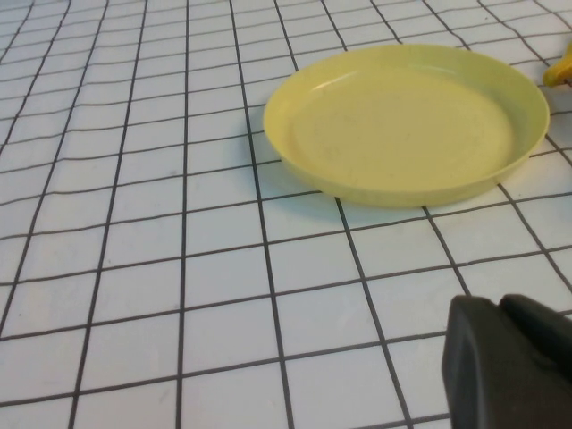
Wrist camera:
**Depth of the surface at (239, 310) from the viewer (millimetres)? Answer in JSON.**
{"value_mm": 281}

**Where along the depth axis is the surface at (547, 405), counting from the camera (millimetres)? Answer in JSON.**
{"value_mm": 70}

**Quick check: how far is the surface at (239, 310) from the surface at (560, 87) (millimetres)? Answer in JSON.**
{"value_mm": 297}

